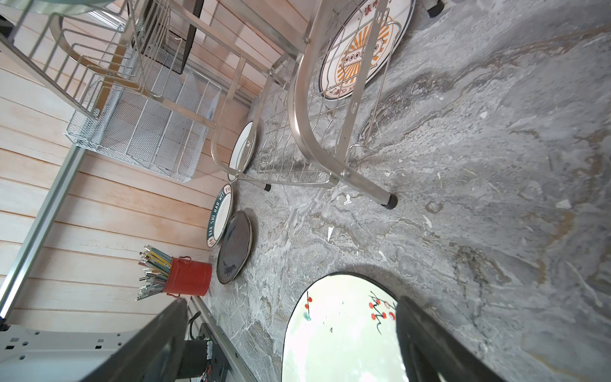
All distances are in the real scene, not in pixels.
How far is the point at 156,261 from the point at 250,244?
1.028ft

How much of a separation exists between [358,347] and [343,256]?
0.287ft

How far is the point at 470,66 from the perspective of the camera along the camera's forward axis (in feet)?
0.683

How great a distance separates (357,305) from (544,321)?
0.130 meters

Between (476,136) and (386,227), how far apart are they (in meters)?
0.110

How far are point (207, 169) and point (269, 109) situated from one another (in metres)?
0.339

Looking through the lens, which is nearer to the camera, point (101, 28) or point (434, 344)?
point (434, 344)

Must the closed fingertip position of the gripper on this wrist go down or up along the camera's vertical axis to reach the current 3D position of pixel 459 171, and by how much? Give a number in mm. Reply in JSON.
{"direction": "up", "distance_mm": 63}

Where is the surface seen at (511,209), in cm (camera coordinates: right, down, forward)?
(15.9, 1.5, 15.4)

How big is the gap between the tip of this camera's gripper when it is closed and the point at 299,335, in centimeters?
21.2

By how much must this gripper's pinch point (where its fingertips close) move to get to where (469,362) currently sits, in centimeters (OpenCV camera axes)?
(5.2, -0.4, -3.3)

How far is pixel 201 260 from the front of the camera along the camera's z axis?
0.776 meters

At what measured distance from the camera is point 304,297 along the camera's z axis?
10.67 inches

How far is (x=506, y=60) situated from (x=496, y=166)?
0.091m

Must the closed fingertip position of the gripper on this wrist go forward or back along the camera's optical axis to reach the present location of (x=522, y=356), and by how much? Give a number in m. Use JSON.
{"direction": "forward", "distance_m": 0.037}

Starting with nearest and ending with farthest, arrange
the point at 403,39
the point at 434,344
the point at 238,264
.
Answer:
the point at 434,344, the point at 403,39, the point at 238,264

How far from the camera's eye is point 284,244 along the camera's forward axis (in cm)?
37.7

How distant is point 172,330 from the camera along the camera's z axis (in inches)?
2.89

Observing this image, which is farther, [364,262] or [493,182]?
[364,262]

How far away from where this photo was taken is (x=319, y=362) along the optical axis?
238 millimetres

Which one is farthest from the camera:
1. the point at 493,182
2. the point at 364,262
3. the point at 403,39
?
the point at 403,39

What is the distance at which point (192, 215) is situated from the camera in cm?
78.3

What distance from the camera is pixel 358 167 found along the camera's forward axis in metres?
0.288

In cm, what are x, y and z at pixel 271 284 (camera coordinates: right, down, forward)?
(-3.4, 15.9, 37.5)

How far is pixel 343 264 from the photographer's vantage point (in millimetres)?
262

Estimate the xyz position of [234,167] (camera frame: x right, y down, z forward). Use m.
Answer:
(-0.198, -0.066, 0.761)
